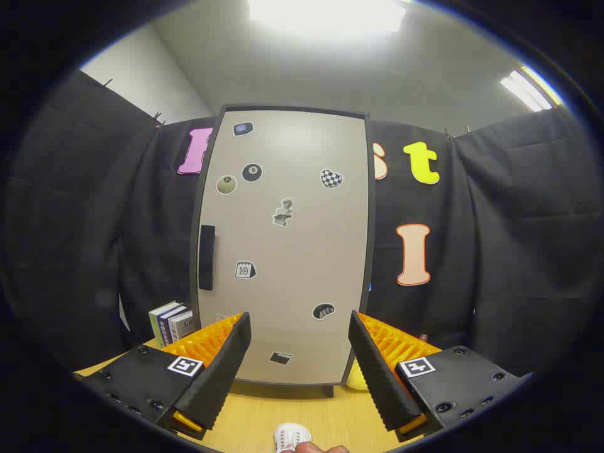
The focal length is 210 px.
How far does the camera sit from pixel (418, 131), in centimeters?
91.5 centimeters

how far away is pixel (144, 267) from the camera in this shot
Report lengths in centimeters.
82.3 centimeters

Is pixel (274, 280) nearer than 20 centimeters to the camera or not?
no

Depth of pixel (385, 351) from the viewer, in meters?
0.083 meters

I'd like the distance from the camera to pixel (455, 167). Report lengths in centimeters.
83.2 centimeters

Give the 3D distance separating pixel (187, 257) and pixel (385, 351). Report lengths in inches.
37.8 inches

